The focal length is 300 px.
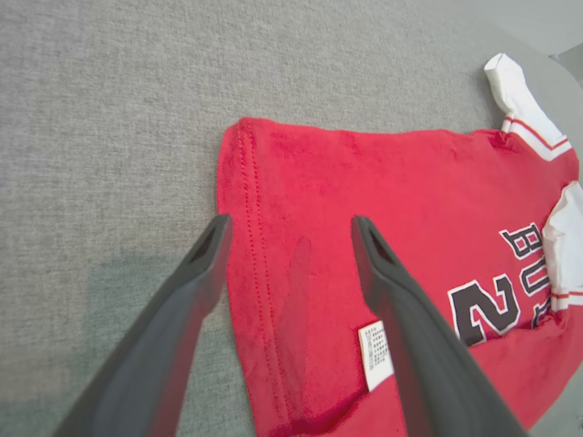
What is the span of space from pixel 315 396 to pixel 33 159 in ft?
0.518

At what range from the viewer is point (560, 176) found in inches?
12.27

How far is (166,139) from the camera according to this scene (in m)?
0.131

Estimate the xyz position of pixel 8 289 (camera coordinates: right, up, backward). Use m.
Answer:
(-0.099, -0.025, -0.098)

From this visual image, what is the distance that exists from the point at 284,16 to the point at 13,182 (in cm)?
16.8

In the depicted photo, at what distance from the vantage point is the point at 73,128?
115 millimetres

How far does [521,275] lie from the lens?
0.246 meters

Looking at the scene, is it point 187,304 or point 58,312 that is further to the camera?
point 58,312

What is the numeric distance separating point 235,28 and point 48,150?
113 mm

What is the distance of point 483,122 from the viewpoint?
0.877 feet

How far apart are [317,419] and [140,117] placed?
16.2 cm

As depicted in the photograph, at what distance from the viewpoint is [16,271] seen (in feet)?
0.328

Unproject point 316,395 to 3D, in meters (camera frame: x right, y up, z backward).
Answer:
(0.012, -0.085, -0.143)

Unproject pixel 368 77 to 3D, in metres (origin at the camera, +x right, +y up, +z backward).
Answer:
(0.053, 0.098, -0.204)

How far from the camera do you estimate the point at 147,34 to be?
135 mm

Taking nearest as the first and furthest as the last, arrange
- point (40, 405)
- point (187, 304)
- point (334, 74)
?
point (187, 304), point (40, 405), point (334, 74)

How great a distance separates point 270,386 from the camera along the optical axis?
13.5 centimetres

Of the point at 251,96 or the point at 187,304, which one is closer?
the point at 187,304

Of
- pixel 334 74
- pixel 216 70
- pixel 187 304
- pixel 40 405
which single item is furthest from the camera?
pixel 334 74

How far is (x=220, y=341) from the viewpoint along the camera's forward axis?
13.0 centimetres

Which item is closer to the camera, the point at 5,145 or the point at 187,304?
the point at 187,304

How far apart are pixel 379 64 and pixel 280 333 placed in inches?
7.66

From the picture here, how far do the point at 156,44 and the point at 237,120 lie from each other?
0.052 meters
